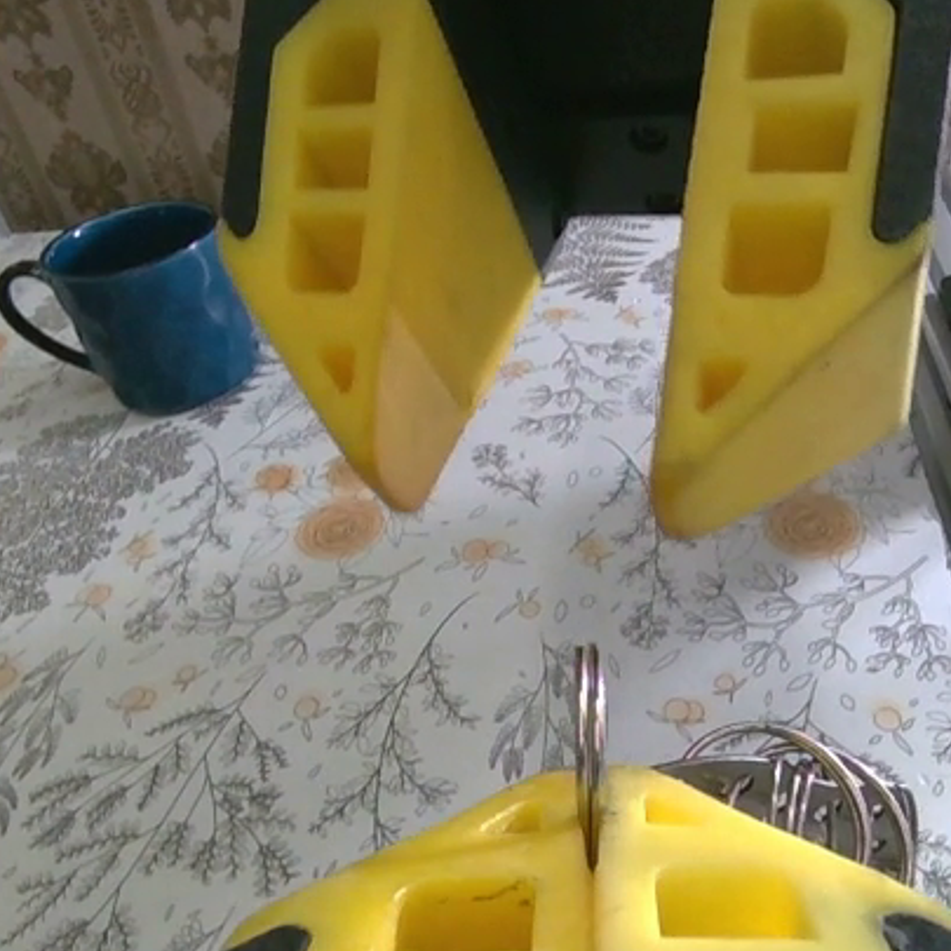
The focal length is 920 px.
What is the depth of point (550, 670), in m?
0.331
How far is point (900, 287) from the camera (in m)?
0.091
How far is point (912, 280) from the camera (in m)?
0.091
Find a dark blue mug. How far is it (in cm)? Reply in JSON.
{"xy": [139, 282], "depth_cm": 43.3}
